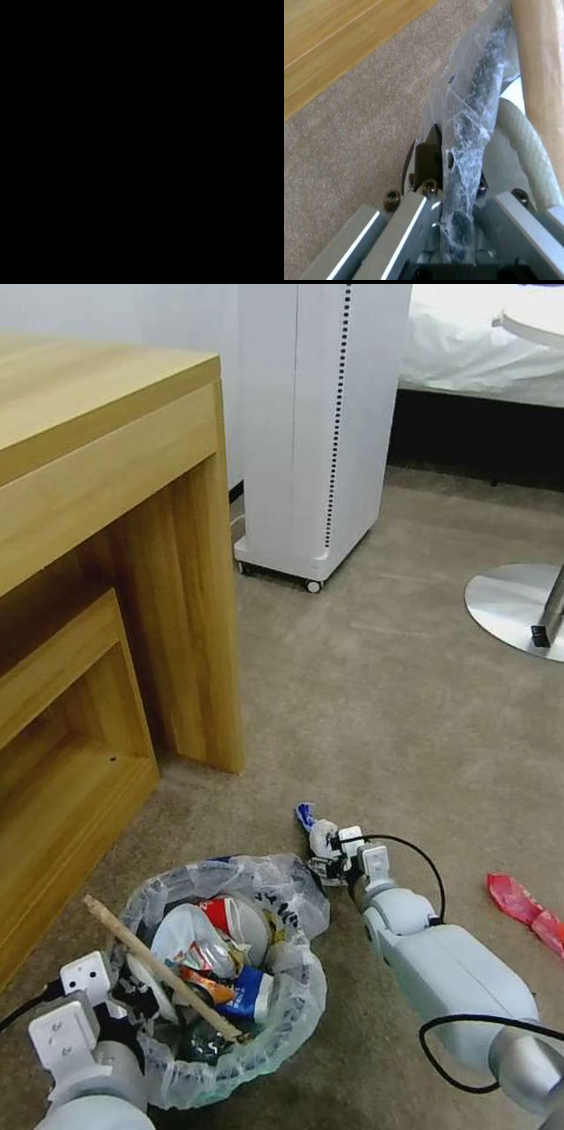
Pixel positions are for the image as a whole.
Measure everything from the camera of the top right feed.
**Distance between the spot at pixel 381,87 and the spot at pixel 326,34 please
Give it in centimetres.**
around 13 cm

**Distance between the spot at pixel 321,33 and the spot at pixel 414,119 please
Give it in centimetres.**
around 21 cm

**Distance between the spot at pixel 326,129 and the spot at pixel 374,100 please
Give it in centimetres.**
around 11 cm

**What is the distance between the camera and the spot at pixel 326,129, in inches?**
around 15 in

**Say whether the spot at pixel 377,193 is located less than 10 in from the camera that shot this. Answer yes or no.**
no

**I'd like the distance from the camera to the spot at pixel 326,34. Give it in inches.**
around 14 in

